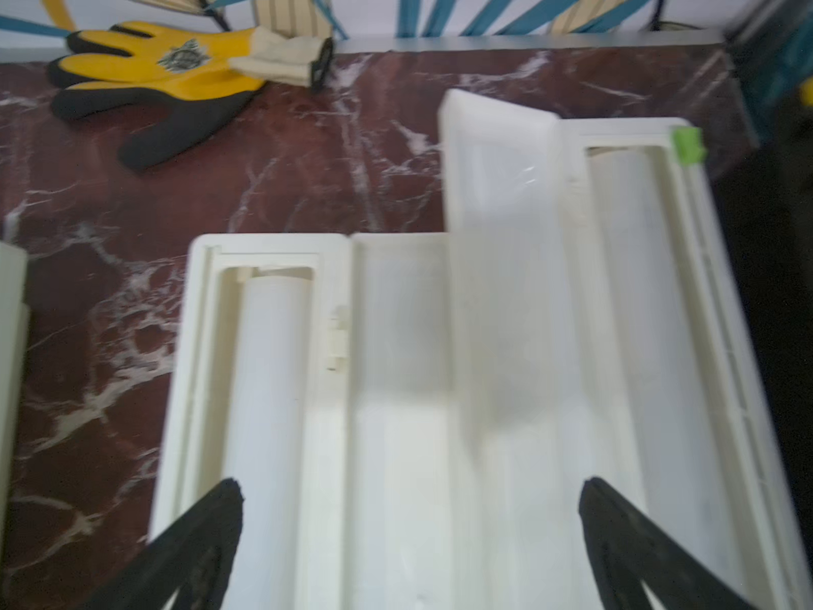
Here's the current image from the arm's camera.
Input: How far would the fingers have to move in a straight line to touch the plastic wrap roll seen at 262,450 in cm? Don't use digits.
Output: twelve centimetres
